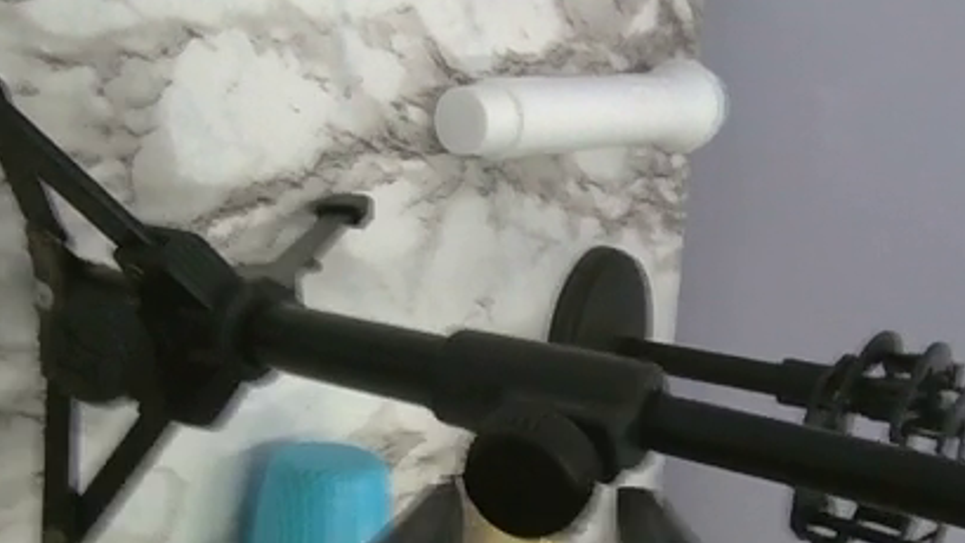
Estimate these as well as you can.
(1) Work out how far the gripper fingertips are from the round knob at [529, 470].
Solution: 0.016 metres.
